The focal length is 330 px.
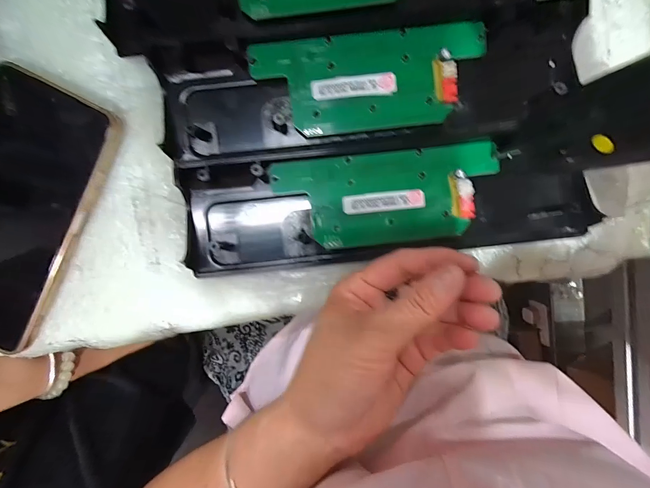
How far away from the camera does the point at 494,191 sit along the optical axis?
8.18 inches

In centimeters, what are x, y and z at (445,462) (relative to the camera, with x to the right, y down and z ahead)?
(5.4, 9.7, 14.5)

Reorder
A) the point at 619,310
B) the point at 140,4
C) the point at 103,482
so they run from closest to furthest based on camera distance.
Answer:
1. the point at 140,4
2. the point at 103,482
3. the point at 619,310

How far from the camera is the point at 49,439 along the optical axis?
25.6cm

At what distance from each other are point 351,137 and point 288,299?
11.1cm

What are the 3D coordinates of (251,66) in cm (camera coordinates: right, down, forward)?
(-4.3, -10.4, 19.2)

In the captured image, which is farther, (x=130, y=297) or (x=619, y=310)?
(x=619, y=310)

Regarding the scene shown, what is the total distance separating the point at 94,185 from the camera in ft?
0.659

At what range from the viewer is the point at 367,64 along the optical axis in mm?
194

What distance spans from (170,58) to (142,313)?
159 millimetres

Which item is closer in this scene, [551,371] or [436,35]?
[436,35]

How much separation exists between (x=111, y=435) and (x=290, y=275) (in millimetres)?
209

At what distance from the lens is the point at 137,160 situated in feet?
0.681

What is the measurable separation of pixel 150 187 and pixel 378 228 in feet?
0.484

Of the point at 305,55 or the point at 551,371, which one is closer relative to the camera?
the point at 305,55

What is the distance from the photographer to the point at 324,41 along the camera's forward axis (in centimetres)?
19.2

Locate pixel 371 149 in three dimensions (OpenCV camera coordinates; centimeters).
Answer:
(2.9, -5.9, 20.3)

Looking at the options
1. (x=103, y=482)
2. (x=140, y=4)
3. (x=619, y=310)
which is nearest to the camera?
(x=140, y=4)

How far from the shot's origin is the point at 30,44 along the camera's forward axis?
199mm

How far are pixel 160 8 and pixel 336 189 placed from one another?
147 millimetres

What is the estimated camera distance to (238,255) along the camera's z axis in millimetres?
208

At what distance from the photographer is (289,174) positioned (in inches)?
7.75

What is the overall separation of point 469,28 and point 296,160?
0.127 m
